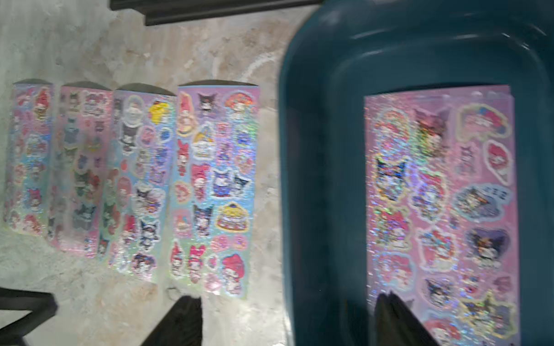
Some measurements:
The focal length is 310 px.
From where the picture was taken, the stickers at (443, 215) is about 20.7 cm away.
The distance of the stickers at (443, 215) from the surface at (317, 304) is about 10.0 cm.
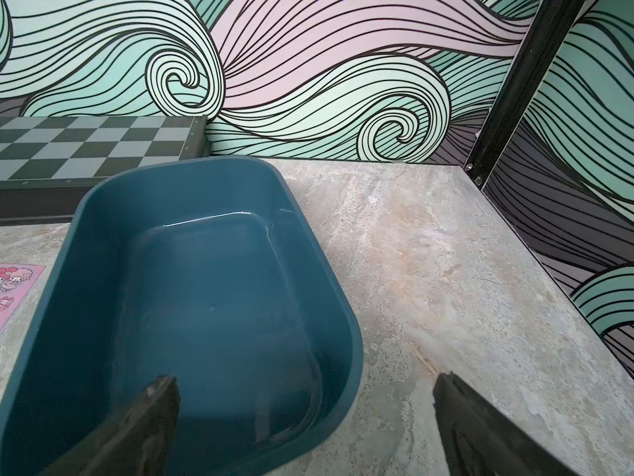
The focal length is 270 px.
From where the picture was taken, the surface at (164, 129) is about 35.4 cm away.
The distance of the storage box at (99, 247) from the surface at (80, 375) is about 10.1 cm.
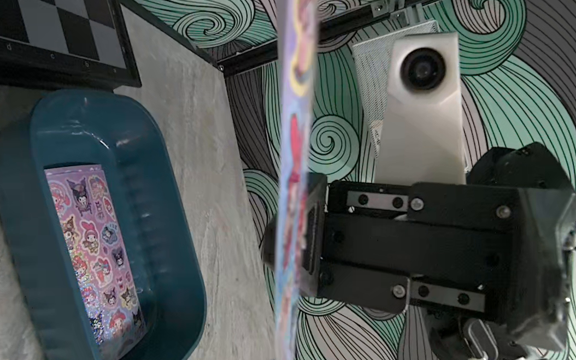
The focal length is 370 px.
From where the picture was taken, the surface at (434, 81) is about 20.6 cm away.
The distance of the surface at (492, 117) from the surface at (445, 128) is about 62.3 cm.
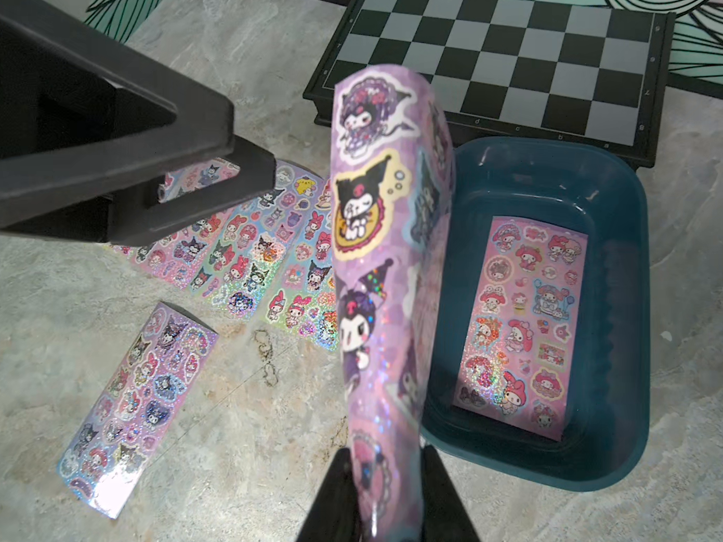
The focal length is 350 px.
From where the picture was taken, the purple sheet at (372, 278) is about 8.1 cm away.
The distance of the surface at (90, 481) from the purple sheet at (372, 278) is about 41.1 cm.
